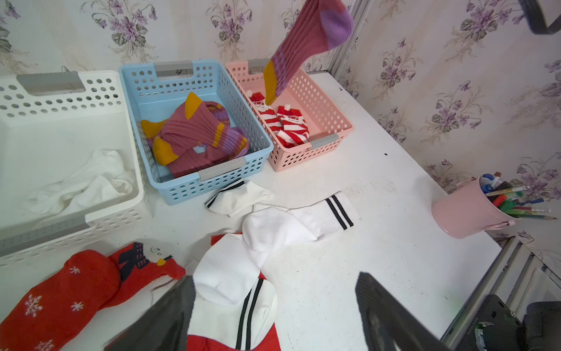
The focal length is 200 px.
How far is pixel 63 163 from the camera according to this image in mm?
349

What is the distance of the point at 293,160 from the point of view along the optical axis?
431mm

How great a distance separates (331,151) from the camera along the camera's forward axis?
0.516 meters

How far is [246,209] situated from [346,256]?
0.210 meters

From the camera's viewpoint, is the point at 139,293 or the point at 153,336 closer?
the point at 153,336

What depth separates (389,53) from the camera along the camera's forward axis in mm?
637

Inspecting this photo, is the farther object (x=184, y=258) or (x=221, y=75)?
(x=221, y=75)

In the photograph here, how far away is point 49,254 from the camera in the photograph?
273mm

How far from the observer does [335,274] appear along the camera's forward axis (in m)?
0.354

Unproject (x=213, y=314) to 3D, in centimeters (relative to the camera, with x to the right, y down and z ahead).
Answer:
(-8.7, 18.2, 27.0)

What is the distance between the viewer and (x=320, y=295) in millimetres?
330

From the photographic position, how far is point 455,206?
43.7 centimetres

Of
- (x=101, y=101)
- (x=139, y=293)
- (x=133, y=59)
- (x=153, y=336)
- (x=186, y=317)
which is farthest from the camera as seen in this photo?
(x=133, y=59)

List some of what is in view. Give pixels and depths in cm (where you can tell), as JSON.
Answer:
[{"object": "white basket", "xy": [105, 225], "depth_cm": 27.7}, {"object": "maroon sock", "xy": [303, 48]}, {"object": "blue basket", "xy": [211, 186], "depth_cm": 36.5}, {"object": "pink basket", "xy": [303, 158], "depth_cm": 45.6}]

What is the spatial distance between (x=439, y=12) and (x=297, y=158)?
20.92 inches

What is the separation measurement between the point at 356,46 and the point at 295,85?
325mm

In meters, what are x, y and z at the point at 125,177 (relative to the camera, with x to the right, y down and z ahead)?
(-0.254, 0.006, 0.331)

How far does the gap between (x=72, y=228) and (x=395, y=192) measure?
60.3 centimetres
